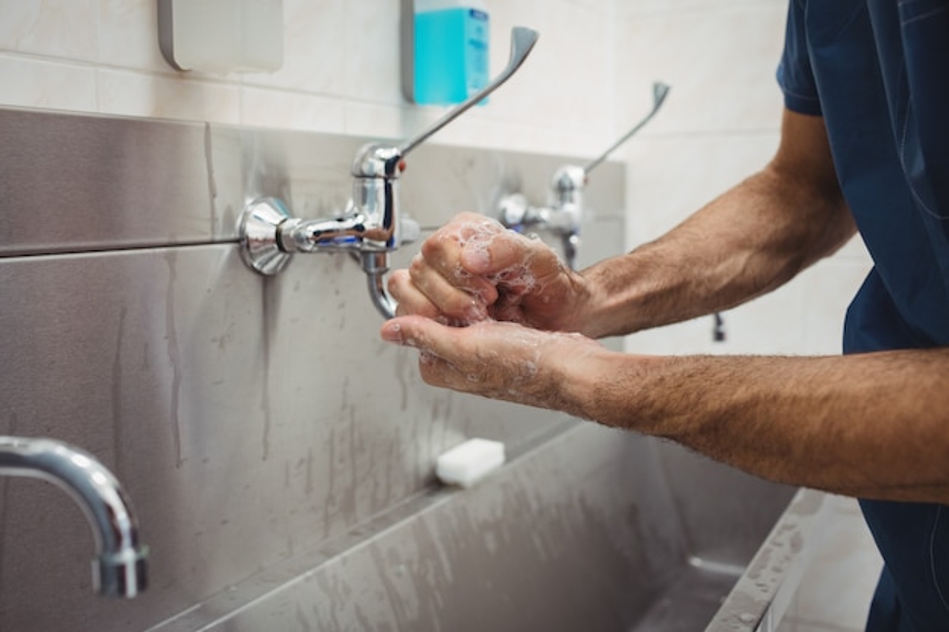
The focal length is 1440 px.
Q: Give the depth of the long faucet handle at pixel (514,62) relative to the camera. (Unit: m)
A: roughly 1.187 metres
